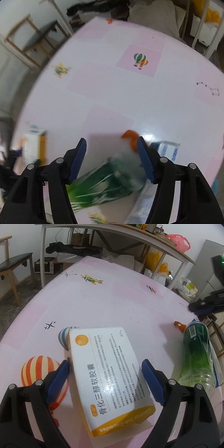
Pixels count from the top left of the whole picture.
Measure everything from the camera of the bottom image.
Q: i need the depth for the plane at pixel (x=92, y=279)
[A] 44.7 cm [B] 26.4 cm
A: [B] 26.4 cm
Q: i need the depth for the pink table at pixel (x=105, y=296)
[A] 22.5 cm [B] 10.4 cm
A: [A] 22.5 cm
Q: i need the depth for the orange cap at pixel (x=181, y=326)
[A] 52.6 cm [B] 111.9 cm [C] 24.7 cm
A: [C] 24.7 cm
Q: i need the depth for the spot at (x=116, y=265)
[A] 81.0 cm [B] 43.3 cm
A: [B] 43.3 cm
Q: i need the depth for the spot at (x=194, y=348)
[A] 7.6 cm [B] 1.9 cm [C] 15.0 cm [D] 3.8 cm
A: [C] 15.0 cm
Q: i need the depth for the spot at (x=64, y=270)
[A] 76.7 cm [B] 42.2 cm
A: [A] 76.7 cm
